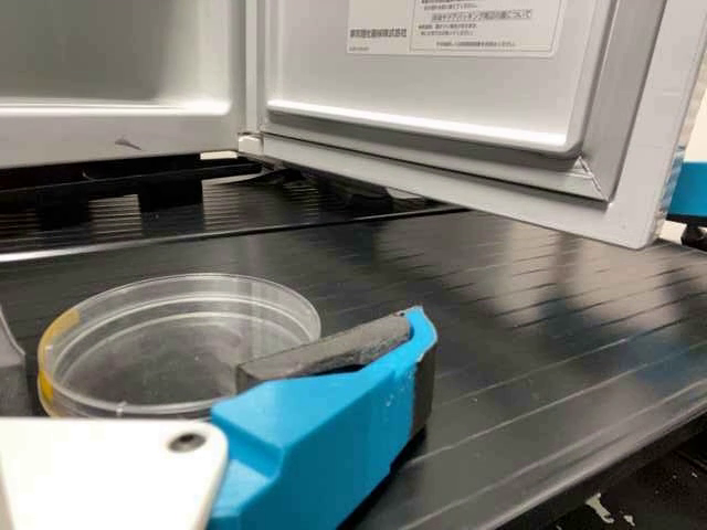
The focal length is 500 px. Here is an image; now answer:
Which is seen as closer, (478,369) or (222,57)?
(478,369)

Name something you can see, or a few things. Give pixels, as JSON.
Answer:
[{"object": "dish", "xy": [178, 343]}]

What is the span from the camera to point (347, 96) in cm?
38.3

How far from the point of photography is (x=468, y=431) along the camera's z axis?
6.61 inches

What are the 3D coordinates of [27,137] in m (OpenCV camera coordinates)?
(-0.222, -0.085, 0.343)

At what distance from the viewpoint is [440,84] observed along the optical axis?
0.312 metres

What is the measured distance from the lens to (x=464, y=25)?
0.291 metres

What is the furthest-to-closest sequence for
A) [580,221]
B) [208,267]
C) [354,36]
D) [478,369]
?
[354,36]
[208,267]
[580,221]
[478,369]

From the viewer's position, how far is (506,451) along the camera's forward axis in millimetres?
160

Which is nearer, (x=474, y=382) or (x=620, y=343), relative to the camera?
(x=474, y=382)

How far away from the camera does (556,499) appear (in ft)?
0.482

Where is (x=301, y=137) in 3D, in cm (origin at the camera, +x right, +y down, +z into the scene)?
(-4.2, -10.8, 43.4)

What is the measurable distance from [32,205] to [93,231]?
41mm

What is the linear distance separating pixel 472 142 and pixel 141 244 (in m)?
0.227

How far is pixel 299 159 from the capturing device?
0.445 meters

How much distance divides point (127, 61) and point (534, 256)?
0.498 metres

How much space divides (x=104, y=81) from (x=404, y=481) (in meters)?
0.617

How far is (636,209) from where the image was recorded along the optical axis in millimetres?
237
